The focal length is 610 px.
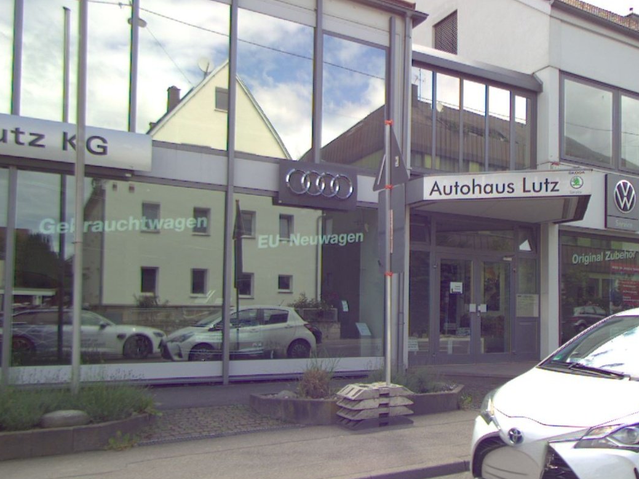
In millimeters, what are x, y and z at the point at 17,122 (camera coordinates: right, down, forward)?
(-3861, -1428, 8397)

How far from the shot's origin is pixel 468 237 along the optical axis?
14.6 metres

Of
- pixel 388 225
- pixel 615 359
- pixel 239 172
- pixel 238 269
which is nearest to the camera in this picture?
pixel 615 359

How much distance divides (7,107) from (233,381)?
460 cm

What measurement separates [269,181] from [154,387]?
3.56 m

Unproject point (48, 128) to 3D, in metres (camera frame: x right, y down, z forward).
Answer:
(-3.54, -1.38, 8.55)

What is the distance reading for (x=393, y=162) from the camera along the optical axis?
7032 mm

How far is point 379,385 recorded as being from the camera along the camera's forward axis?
6.90m

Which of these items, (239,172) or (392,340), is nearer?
(239,172)

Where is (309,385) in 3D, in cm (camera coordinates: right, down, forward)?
(-12, 176, 755)

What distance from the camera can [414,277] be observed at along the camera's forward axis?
1649cm

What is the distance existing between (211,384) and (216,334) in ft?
5.36

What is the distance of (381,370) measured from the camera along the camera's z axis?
729 centimetres

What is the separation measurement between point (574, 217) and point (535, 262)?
4.73 ft

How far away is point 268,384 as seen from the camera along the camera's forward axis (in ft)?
28.7

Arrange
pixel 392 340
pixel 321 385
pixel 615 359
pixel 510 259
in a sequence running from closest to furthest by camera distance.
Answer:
pixel 615 359
pixel 321 385
pixel 392 340
pixel 510 259

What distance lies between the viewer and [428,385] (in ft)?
25.4

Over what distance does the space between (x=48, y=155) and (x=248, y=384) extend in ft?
13.1

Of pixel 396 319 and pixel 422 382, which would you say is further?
pixel 396 319

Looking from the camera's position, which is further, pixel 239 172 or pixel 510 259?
pixel 510 259

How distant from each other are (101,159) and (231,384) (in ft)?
11.5

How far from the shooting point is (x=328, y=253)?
2130 cm

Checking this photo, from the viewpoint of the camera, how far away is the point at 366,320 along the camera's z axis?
36.9 feet
